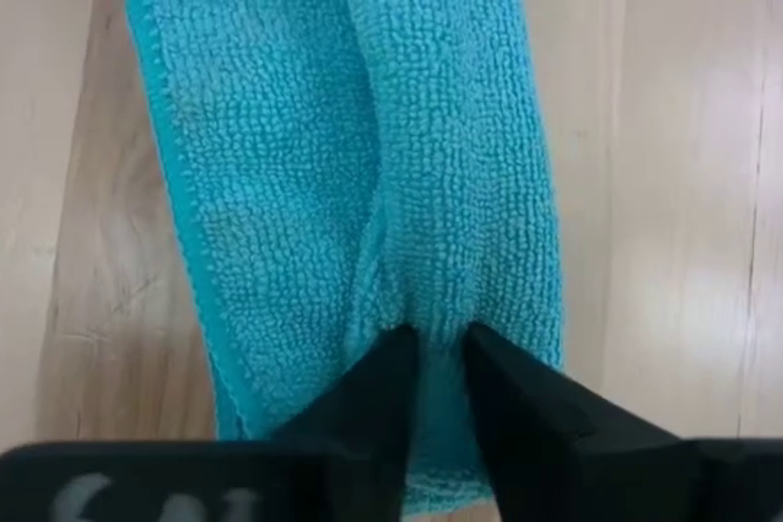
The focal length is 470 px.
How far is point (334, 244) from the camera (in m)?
0.102
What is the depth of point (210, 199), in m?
0.099
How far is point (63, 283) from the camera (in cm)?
11.8
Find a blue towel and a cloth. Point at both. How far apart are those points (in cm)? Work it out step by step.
Blue towel: pixel (434, 296), depth ≈ 9.7 cm
Cloth: pixel (441, 355), depth ≈ 9.7 cm
Difference in the image plane ≈ 1.2 cm
Depth difference = 9.7 - 9.7 = 0.0 cm
Straight-line distance = √(difference in the image plane² + depth difference²) = √(1.2² + 0.0²) = 1.2 cm
